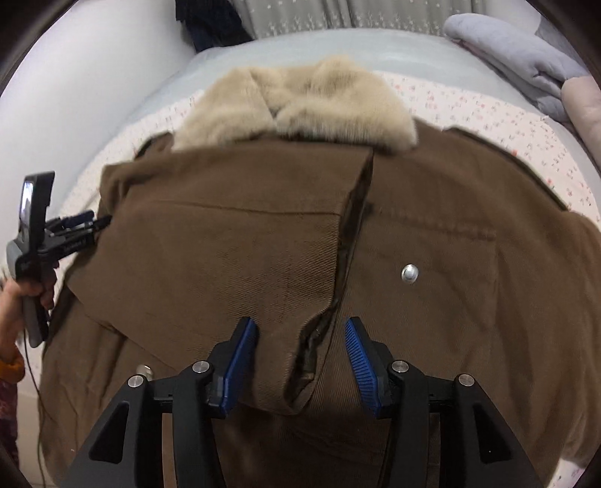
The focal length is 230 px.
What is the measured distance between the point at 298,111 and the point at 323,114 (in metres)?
0.026

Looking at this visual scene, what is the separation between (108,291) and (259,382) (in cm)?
15.9

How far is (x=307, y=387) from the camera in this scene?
0.100 metres

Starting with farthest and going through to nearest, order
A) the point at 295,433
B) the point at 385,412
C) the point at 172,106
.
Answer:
the point at 172,106, the point at 295,433, the point at 385,412

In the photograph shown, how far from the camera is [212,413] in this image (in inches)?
2.37

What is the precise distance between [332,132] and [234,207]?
4.10 inches

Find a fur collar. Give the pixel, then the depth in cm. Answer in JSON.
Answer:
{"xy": [301, 101], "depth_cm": 18.1}

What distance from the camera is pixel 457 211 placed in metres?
0.122

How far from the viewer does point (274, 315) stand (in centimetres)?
11.0

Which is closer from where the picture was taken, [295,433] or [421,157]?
[295,433]

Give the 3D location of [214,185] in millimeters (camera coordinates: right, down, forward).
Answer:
(-61, -54, 148)

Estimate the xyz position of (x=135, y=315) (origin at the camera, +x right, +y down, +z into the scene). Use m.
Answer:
(-0.121, 0.039, 0.134)

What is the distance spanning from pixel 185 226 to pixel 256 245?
60 mm

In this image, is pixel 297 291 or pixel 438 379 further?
pixel 297 291

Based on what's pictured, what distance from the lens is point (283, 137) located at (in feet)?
0.618

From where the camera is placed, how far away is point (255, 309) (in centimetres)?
11.4

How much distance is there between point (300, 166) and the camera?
135 millimetres

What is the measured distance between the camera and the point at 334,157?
0.437 ft
